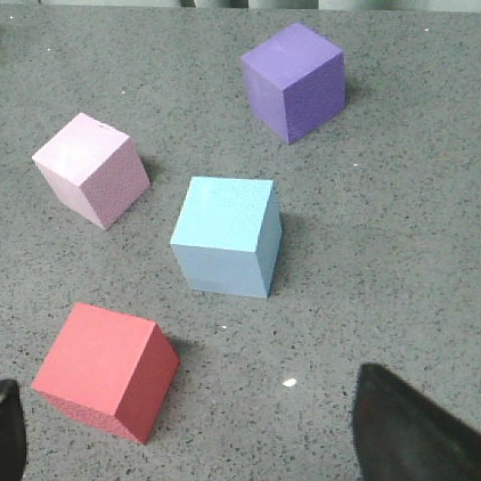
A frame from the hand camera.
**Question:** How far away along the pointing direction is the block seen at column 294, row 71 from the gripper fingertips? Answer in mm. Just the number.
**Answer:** 369

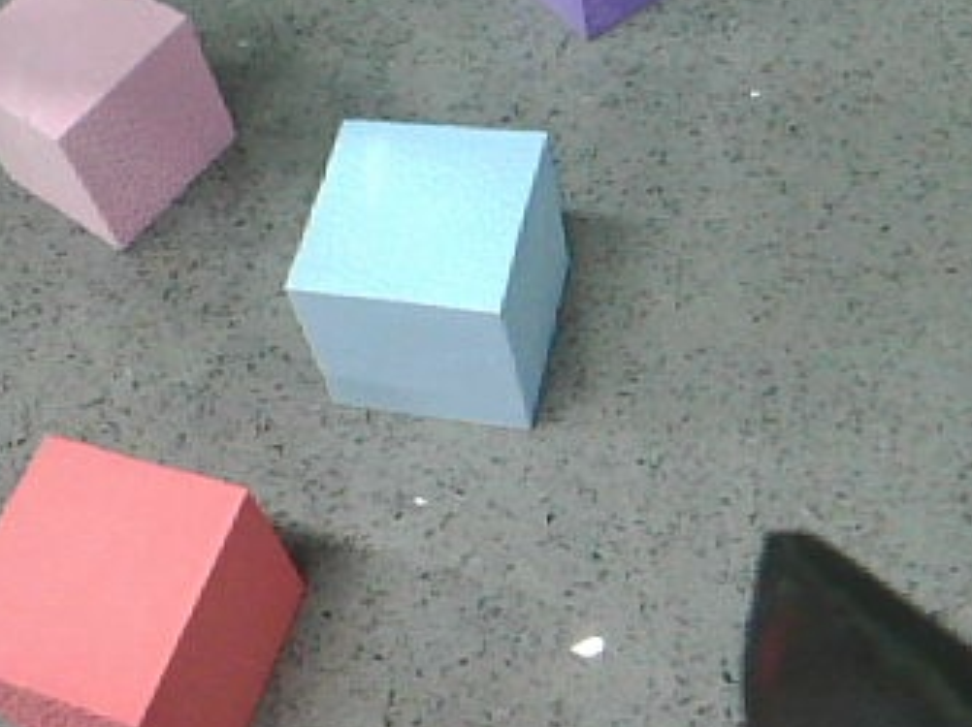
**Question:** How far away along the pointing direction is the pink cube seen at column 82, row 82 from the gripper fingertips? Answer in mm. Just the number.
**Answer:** 339

